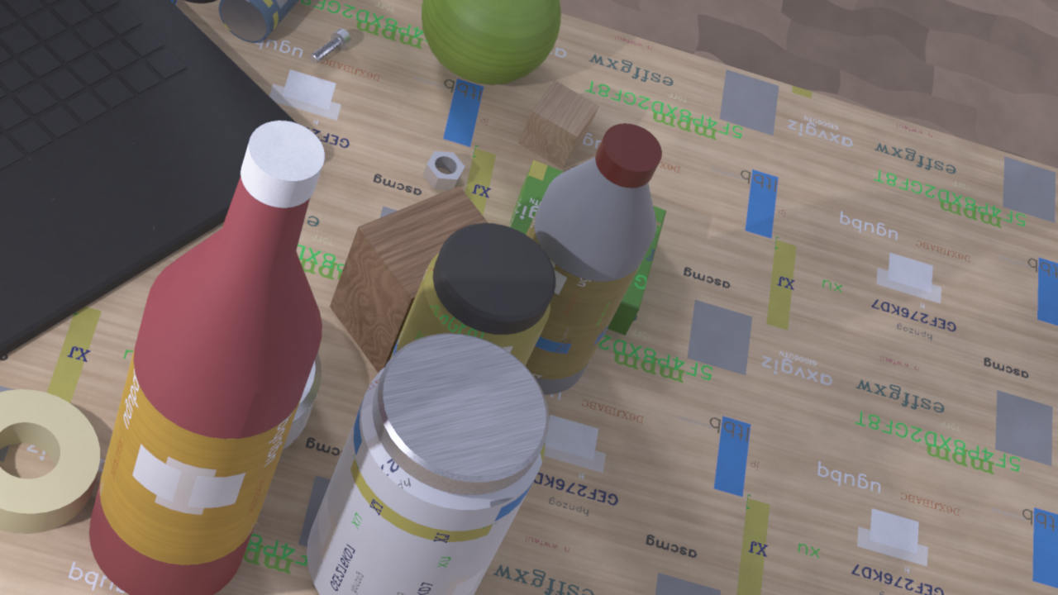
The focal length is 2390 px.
does the bolt @ (336, 42) sit further than 2 m away from the lens
Write 1 for yes and 0 for no.
0
does the surface at (731, 88) sit further than 2 m away from the lens
Write 1 for yes and 0 for no.
0
does the surface at (116, 373) sit further than 2 m away from the lens
Write 1 for yes and 0 for no.
0
does the nut @ (446, 164) sit further than 0.6 m away from the lens
Write 1 for yes and 0 for no.
1
does the bottle @ (213, 385) sit further than 2 m away from the lens
Write 1 for yes and 0 for no.
0
does the surface at (202, 503) sit further than 0.85 m away from the lens
Write 1 for yes and 0 for no.
1
Find the depth of the surface at (867, 537). Tell me briefly.
It's roughly 1.28 m from the lens.
